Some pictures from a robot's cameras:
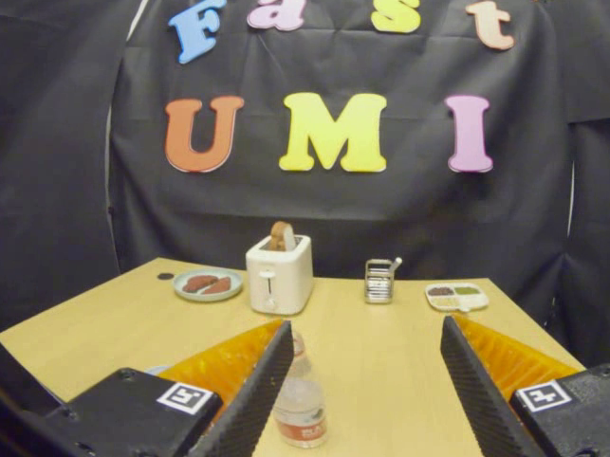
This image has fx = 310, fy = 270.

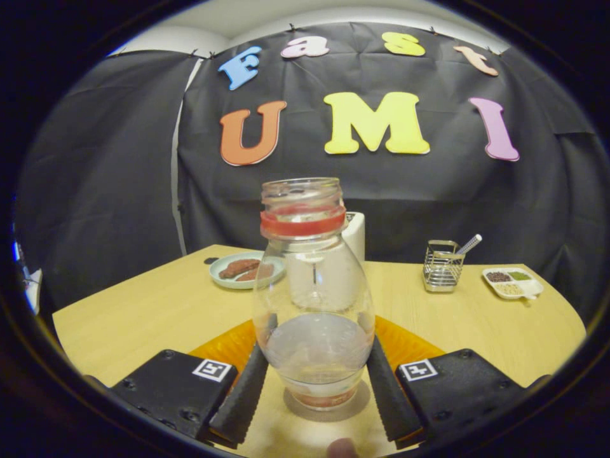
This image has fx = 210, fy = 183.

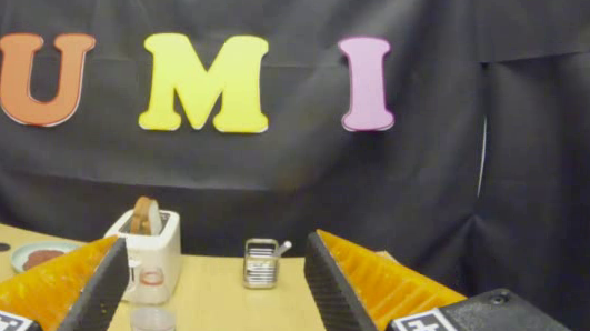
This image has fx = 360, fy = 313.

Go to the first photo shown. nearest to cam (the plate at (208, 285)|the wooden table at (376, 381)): The wooden table.
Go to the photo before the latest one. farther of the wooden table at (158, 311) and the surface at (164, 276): The surface at (164, 276).
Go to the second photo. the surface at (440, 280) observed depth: 313 millimeters.
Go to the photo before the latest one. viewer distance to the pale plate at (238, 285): 410 millimeters.
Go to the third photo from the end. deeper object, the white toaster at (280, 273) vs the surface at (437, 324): The white toaster at (280, 273).
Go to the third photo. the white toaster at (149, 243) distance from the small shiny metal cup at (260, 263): 227 millimeters.
